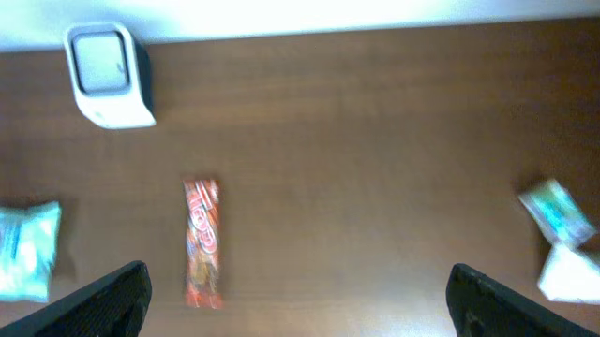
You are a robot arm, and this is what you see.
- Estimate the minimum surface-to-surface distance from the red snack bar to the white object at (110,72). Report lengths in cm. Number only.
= 9.8
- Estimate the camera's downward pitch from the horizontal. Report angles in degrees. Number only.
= 79
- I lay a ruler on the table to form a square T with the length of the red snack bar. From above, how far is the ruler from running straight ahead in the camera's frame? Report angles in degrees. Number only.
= 85
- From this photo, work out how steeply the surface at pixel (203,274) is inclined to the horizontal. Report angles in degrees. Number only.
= 0
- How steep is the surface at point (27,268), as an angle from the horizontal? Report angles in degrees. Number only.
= 38
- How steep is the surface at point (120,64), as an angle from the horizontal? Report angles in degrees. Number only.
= 18
